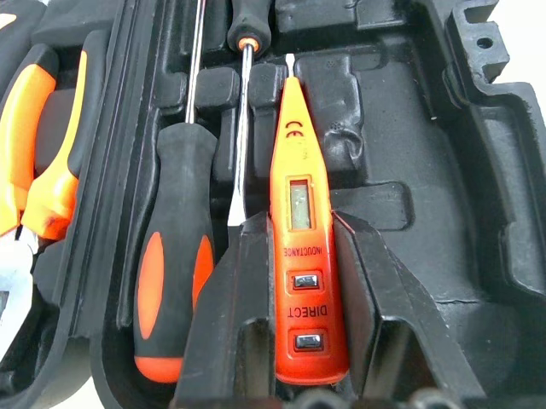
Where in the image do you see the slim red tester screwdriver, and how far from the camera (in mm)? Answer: (298, 214), 89 mm
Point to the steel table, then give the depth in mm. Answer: Not in view
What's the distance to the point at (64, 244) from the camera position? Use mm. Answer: 121 mm
